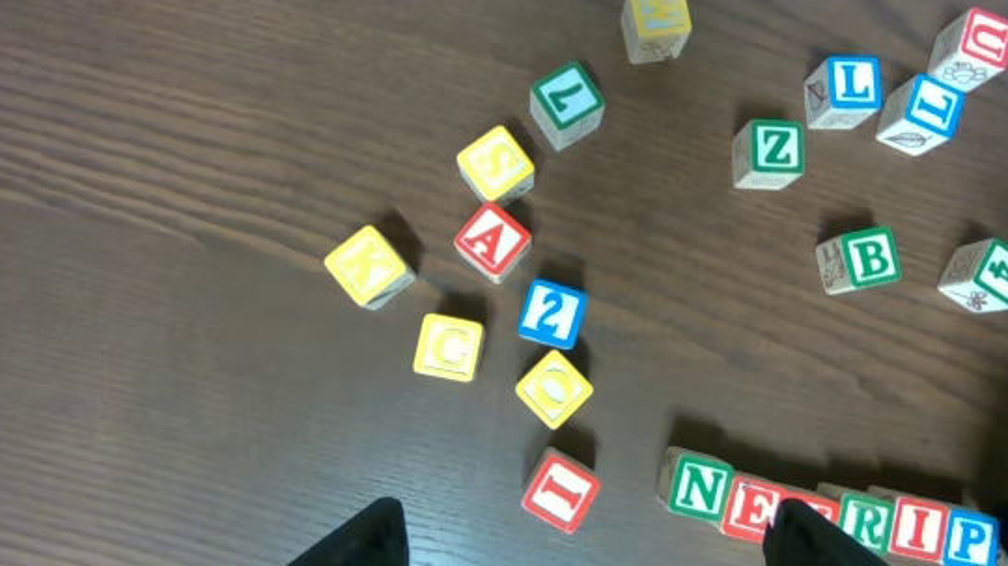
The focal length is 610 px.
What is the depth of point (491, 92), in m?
0.345
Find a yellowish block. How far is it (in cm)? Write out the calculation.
Pixel: (493, 161)
Edge pixels: (476, 140), (517, 196)
Apparent size = √((517 − 476)² + (196 − 140)²) = 69 px
Actual size ≈ 3.5 cm
Depth = focal length × actual size / apparent size = 610 × 3.5 / 69 = 30.9 cm
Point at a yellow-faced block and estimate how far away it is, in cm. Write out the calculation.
Pixel: (555, 391)
Edge pixels: (533, 368), (575, 410)
Apparent size = √((575 − 533)² + (410 − 368)²) = 59 px
Actual size ≈ 3.0 cm
Depth = focal length × actual size / apparent size = 610 × 3.0 / 59 = 31.0 cm
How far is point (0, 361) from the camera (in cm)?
31.0
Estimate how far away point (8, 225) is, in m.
0.315
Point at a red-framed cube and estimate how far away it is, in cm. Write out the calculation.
Pixel: (493, 241)
Edge pixels: (468, 221), (516, 262)
Apparent size = √((516 − 468)² + (262 − 221)²) = 63 px
Actual size ≈ 3.2 cm
Depth = focal length × actual size / apparent size = 610 × 3.2 / 63 = 31.0 cm
